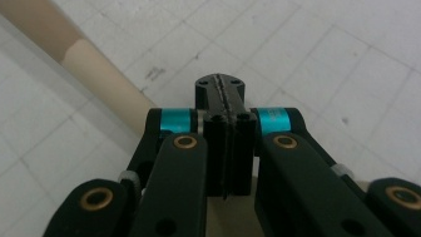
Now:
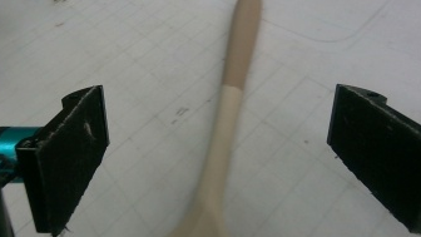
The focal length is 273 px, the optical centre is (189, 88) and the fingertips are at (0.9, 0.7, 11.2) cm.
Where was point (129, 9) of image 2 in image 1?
out of view
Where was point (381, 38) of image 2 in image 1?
out of view
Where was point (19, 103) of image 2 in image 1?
out of view
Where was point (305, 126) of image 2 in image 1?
[340, 95]
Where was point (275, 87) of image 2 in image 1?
[291, 38]
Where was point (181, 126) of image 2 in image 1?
[156, 96]
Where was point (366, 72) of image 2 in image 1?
[413, 21]
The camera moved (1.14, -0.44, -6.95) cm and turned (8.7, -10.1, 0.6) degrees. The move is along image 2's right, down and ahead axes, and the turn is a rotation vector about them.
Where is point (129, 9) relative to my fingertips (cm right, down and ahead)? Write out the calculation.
Same point in image 1: out of view, so can't triangulate
Depth: about 28.8 cm
Right of the camera = (x - centre x) * depth / focal length = (129 - 189) * 28.8 / 273 = -6.3 cm
Down from the camera = (y - centre y) * depth / focal length = (9 - 88) * 28.8 / 273 = -8.3 cm
From the fingertips = (right, down, depth) - fingertips = (-6.3, -8.3, 28.8) - (0.9, 0.7, 11.2) = (-7.2, -9.0, 17.6) cm
Between the fingers? no
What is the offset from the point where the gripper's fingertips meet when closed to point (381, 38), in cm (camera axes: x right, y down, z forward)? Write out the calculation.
Same point in image 1: out of view, so can't triangulate
Depth: about 20.2 cm
Right of the camera: about 14.4 cm
Down from the camera: about -3.8 cm
From the fingertips = (right, down, depth) - fingertips = (14.4, -3.8, 20.2) - (0.9, 0.7, 11.2) = (13.5, -4.5, 9.0) cm
Between the fingers? no
